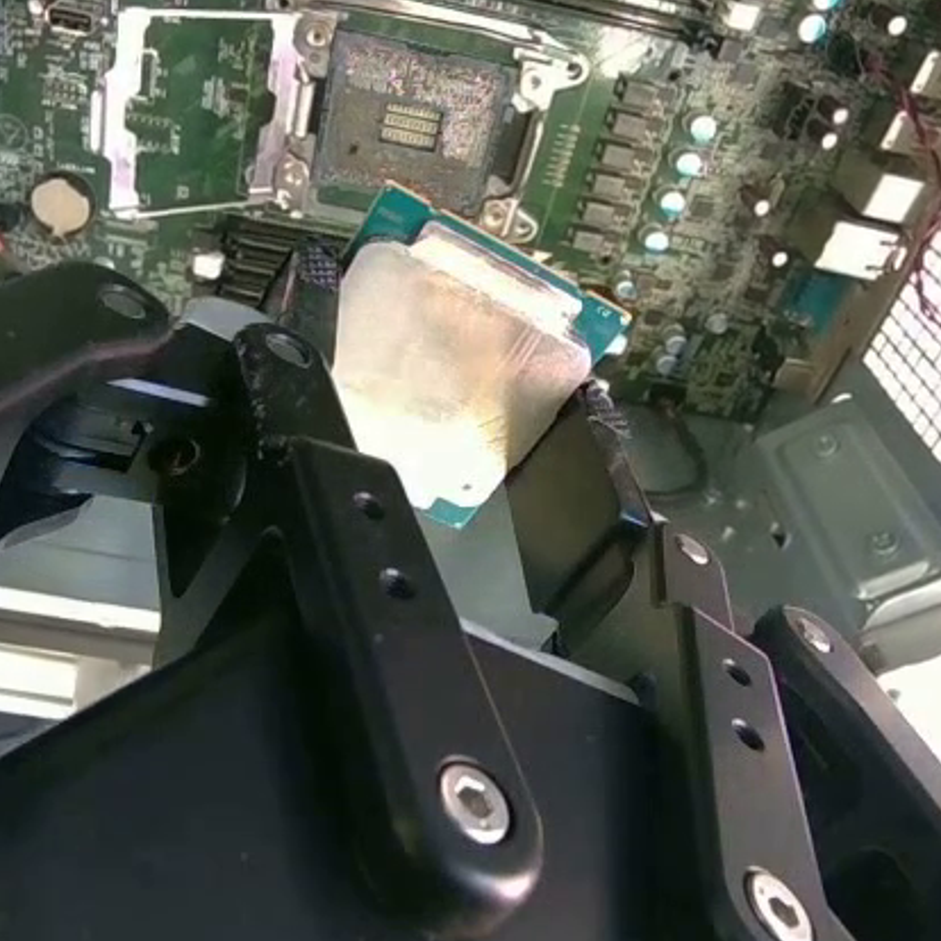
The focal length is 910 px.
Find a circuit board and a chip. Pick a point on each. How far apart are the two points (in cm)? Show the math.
Circuit board: at (605, 64), depth ≈ 28.5 cm
Chip: at (414, 119), depth ≈ 29.4 cm
Difference across the image ≈ 6.2 cm
Depth difference = 29.4 - 28.5 = 0.9 cm
Straight-line distance = sqrt(difference across the image^2 + depth difference^2) = sqrt(6.2^2 + 0.9^2) = 6.3 cm
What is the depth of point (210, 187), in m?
0.312
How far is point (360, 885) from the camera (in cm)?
6.1
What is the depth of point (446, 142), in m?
0.297
